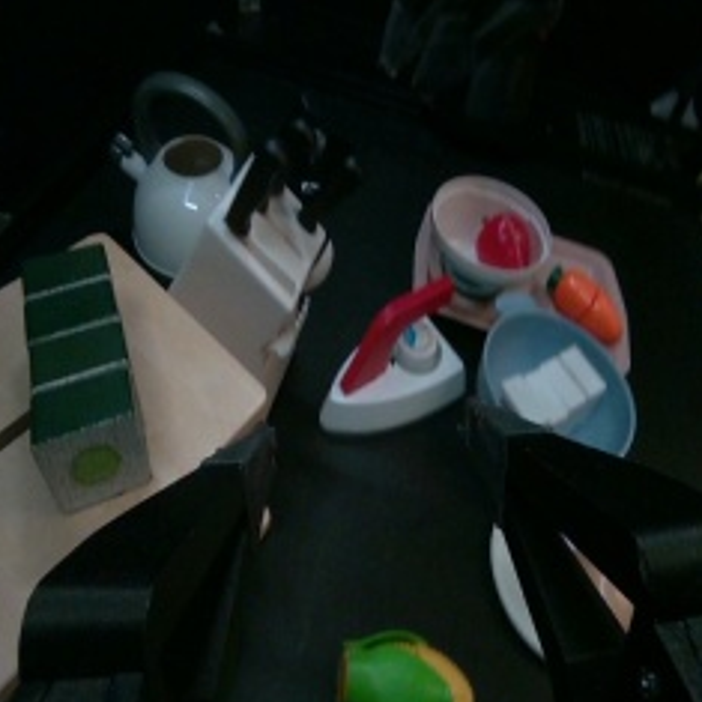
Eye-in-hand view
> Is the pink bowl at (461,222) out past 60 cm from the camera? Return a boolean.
false
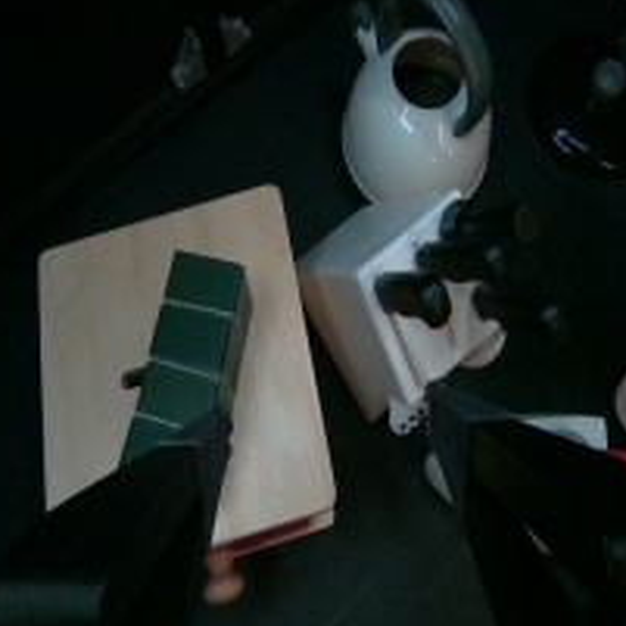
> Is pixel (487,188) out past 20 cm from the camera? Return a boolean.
true
